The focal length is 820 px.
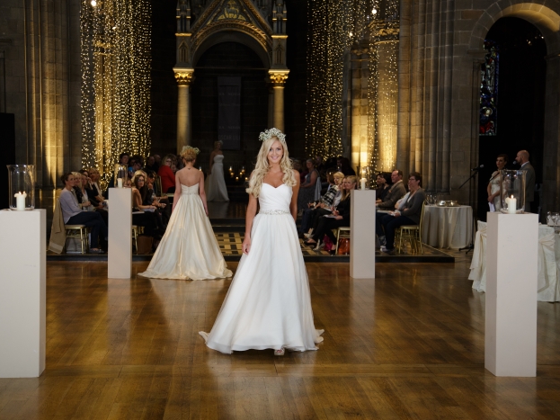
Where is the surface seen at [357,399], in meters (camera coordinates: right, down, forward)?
(0.47, 1.15, 4.94)

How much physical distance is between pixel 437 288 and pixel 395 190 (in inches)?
146

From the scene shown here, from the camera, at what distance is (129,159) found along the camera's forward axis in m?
15.4

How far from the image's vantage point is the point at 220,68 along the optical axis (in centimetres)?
2509

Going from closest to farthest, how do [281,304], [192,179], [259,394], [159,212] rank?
[259,394] < [281,304] < [192,179] < [159,212]

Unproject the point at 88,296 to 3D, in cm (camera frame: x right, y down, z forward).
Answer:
(-200, 90, 850)

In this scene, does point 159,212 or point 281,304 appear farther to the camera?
point 159,212

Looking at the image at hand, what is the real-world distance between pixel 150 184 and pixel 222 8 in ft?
34.5

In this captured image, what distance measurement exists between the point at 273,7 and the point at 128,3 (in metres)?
4.52

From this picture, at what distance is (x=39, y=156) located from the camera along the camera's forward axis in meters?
14.2

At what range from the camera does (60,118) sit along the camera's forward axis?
571 inches

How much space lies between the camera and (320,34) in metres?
22.7

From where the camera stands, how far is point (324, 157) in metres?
22.7

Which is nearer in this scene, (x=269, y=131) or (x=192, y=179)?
(x=269, y=131)

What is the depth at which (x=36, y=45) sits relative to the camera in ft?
46.3

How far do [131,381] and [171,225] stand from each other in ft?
15.6

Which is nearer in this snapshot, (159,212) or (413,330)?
(413,330)

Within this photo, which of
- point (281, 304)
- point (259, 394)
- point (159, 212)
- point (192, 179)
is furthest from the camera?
point (159, 212)

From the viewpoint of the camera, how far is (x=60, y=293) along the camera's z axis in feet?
28.4

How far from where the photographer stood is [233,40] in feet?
79.5

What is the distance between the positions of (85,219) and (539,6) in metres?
8.52

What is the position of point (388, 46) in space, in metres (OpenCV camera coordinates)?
(2.30, -3.46, 17.32)

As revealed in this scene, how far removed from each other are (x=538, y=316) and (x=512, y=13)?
8450mm
